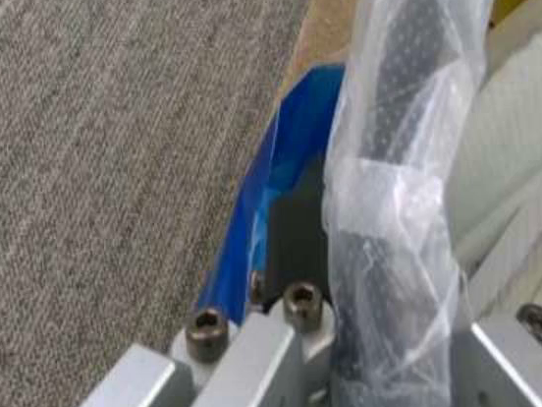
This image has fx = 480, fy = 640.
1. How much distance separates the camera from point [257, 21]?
Its depth is about 52.1 centimeters.
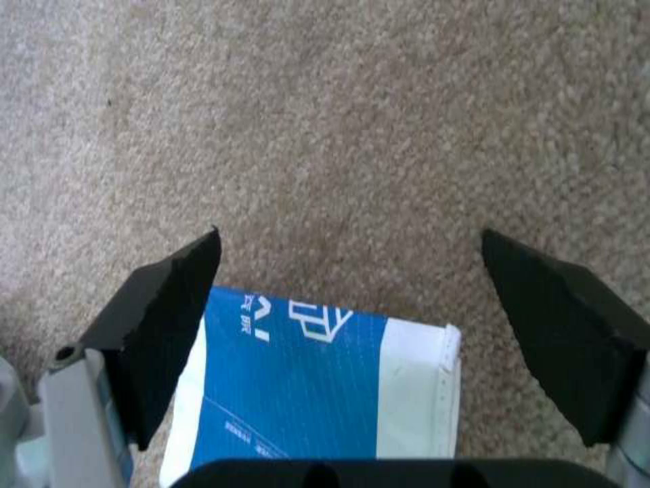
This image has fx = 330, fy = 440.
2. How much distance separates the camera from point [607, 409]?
Its depth is about 7.2 centimeters.
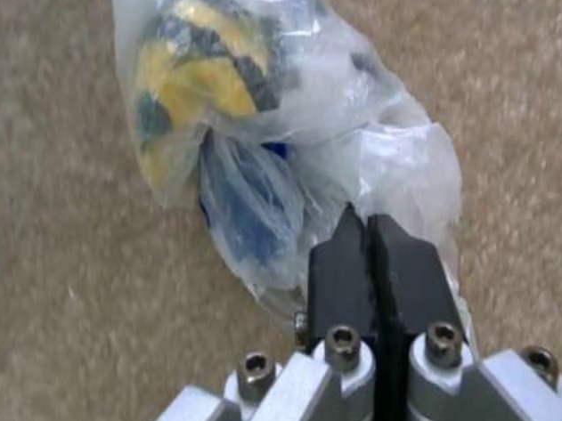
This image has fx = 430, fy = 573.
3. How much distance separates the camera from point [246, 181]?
Its depth is about 14.4 centimeters.
